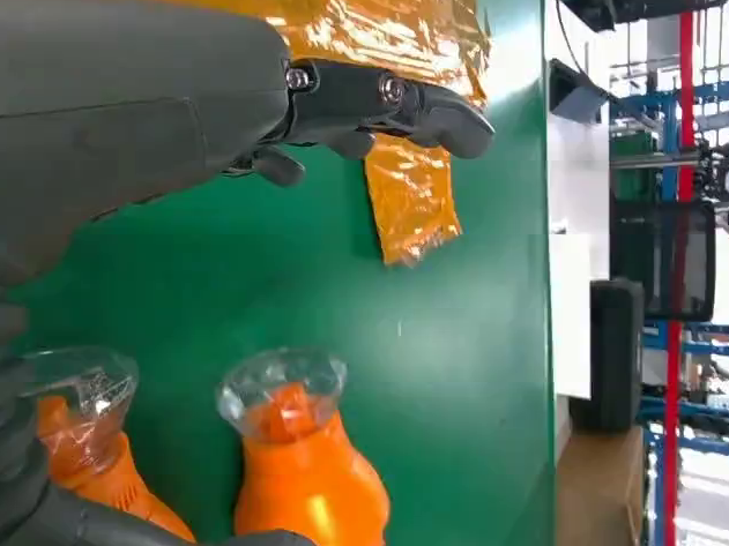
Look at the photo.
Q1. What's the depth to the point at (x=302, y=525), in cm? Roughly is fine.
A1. The distance between the lens and the point at (x=302, y=525) is 23 centimetres.

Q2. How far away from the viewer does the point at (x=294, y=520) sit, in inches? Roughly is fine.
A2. The point at (x=294, y=520) lies at roughly 9 inches from the camera.

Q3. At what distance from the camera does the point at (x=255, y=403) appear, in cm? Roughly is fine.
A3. Along the camera's viewing axis, the point at (x=255, y=403) is 23 centimetres out.

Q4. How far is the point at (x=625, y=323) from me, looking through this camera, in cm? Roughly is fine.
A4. Measured from the camera, the point at (x=625, y=323) is 86 centimetres away.

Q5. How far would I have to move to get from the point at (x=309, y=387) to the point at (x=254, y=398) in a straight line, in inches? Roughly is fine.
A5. A string stretched from the point at (x=309, y=387) to the point at (x=254, y=398) would measure 1 inch.

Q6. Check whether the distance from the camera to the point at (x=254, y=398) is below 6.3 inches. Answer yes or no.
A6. No.

